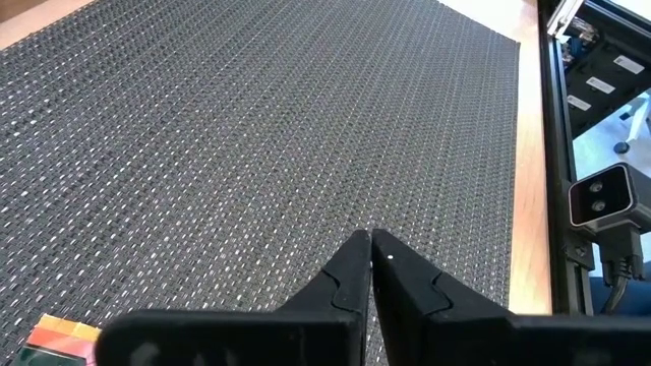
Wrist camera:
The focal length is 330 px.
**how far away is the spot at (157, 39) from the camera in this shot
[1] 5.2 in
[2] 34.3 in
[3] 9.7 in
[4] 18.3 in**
[3]

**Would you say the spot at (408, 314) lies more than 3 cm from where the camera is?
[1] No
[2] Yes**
[2]

